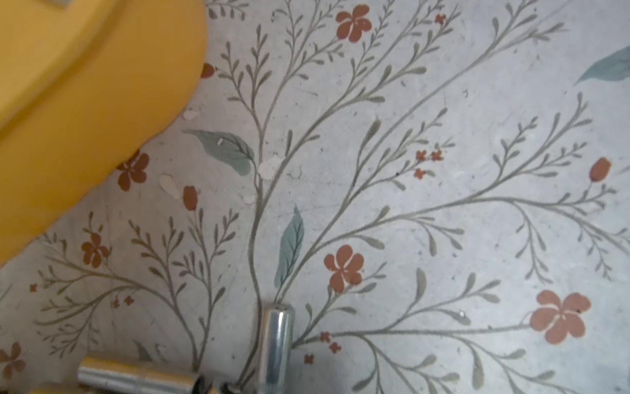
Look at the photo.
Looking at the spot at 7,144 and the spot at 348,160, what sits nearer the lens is the spot at 7,144.
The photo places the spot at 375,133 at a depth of 13cm.
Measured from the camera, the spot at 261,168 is 13cm away.
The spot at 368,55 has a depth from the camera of 13cm.
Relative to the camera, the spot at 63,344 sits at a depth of 13cm.
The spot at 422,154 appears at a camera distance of 13cm.
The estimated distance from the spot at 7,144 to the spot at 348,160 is 10cm.
